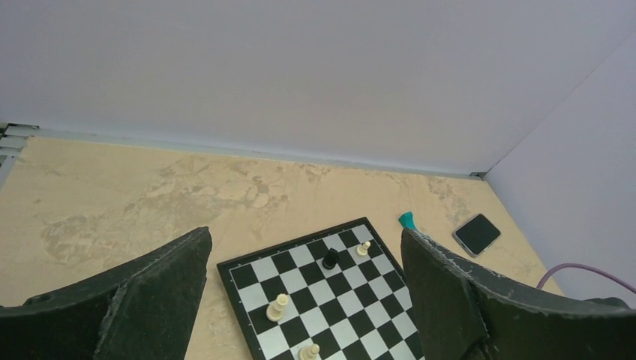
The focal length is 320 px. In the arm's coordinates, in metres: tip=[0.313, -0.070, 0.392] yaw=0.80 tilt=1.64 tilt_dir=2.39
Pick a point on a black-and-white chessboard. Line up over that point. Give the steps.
Black-and-white chessboard: pixel (347, 309)
Where the gripper would land: below the image
Gap right in the image ≈ 0.176 m
Gap up in the image ≈ 0.142 m
Image right, in the arm's axes = (cos(yaw), sin(yaw)) = (cos(0.80), sin(0.80)) = (0.697, 0.717)
Image up, in the arm's axes = (-sin(yaw), cos(yaw)) = (-0.717, 0.697)
Move = gap right × image right + gap up × image up = 0.176 × (0.697, 0.717) + 0.142 × (-0.717, 0.697) = (0.021, 0.225) m
Goal = tip + move = (0.313, -0.070) + (0.021, 0.225) = (0.334, 0.155) m
Distance to move = √(0.021² + 0.225²) = 0.226 m
Lined up to begin with (within 0.02 m)? 0.226 ≥ 0.02, so no
